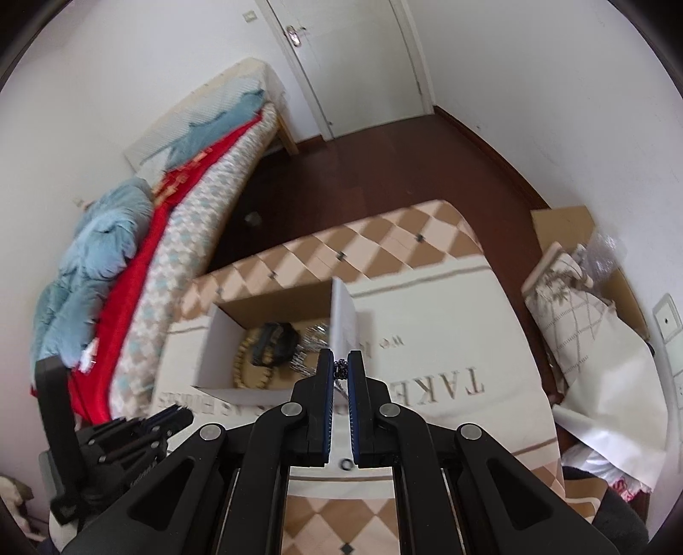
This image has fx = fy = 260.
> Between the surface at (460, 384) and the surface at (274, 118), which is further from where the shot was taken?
The surface at (274, 118)
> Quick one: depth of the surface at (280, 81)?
1.47 m
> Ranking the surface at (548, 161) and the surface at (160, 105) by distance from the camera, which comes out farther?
The surface at (160, 105)
